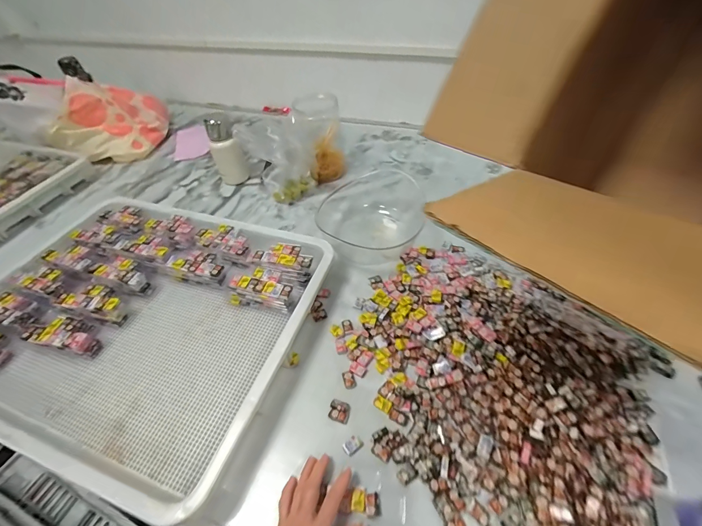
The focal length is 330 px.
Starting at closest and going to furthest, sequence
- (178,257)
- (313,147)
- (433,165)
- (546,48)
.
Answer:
1. (546,48)
2. (178,257)
3. (313,147)
4. (433,165)

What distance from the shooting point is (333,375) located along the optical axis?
21.18 inches

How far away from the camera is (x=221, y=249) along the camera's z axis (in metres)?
0.672

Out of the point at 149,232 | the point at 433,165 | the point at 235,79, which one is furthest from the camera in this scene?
the point at 235,79

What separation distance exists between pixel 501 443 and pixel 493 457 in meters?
0.021

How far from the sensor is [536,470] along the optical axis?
42.0 cm

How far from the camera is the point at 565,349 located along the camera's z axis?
51.2 centimetres

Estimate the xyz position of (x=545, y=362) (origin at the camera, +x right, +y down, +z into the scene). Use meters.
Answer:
(0.297, 0.152, 0.498)

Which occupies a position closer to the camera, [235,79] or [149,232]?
[149,232]

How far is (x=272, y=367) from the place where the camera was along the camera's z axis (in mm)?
490

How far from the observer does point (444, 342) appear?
0.554m

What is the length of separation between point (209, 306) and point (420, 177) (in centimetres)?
63.0

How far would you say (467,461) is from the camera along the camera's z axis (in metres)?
0.436

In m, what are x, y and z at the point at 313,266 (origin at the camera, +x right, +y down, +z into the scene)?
(-0.071, 0.006, 0.623)

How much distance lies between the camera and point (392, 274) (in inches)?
26.44

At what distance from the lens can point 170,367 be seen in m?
0.553

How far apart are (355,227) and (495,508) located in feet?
1.872

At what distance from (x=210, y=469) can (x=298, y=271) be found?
1.097 feet

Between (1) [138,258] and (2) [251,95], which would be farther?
(2) [251,95]

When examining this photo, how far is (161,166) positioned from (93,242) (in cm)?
42.3

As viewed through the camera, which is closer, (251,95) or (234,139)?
(234,139)

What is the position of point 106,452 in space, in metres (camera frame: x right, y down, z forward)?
(-0.349, 0.270, 0.466)

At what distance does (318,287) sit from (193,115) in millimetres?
1040
